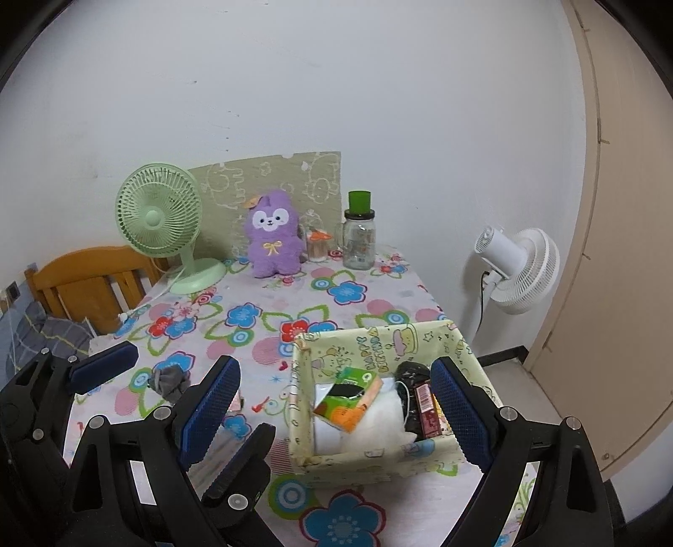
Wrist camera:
Q: Could you tell me how far apart the spot at pixel x=367, y=223 and the green-and-orange packet at x=348, y=399 really are? A rough figure will do.
A: 43 centimetres
Q: Now determine: the spot at pixel x=329, y=407 or the green desk fan at x=158, y=219, which is farther from the camera?
A: The green desk fan at x=158, y=219
Q: Depth ordering question: the spot at pixel x=249, y=467 in front of the green-and-orange packet at x=348, y=399 relative to the camera? (Y/N)
A: Y
Q: Which one is less deep in the scene, the spot at pixel x=417, y=378 or the spot at pixel x=367, y=223?
A: The spot at pixel x=417, y=378
Q: Could you estimate how far the spot at pixel x=441, y=81 is from the camera? A rough figure will do.
A: 52 centimetres
